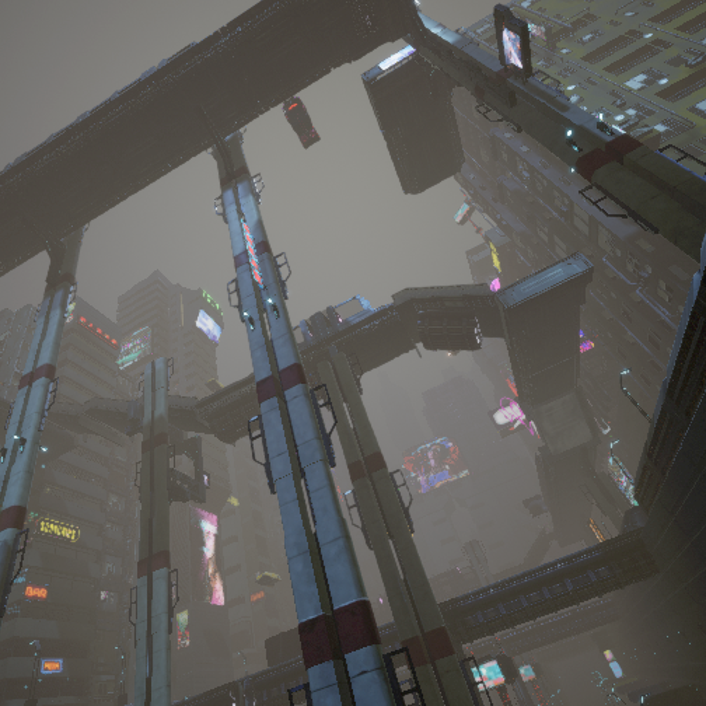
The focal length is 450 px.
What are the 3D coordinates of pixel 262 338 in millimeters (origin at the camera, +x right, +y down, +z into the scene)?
(-4214, -729, 20202)

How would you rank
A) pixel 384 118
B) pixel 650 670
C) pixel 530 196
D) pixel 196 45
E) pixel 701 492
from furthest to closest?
pixel 650 670 > pixel 530 196 > pixel 384 118 > pixel 196 45 > pixel 701 492

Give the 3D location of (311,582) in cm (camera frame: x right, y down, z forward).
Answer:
(-133, 691, 1392)

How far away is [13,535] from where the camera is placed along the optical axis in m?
19.9

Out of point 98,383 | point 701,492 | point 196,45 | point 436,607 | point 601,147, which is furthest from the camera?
point 98,383

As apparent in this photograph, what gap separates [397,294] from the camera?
34.8 meters

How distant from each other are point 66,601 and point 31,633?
450 centimetres

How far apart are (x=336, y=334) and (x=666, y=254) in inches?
894

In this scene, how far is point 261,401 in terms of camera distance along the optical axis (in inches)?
719

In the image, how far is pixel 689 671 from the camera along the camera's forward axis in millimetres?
32510

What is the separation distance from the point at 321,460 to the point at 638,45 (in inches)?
1752

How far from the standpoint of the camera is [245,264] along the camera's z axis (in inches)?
931

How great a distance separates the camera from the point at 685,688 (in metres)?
33.0

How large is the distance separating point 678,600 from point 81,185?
149 ft

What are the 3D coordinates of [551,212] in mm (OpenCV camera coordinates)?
(18594, -13535, 43590)

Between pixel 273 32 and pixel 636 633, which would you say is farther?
pixel 636 633

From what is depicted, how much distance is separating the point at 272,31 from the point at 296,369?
77.2 ft

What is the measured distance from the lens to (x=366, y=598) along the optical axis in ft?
44.1

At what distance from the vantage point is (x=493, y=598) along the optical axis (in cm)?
2774

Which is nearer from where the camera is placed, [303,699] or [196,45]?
[196,45]

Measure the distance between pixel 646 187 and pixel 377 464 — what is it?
59.9 feet

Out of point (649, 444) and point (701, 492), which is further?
point (649, 444)

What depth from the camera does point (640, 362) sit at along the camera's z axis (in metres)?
40.0
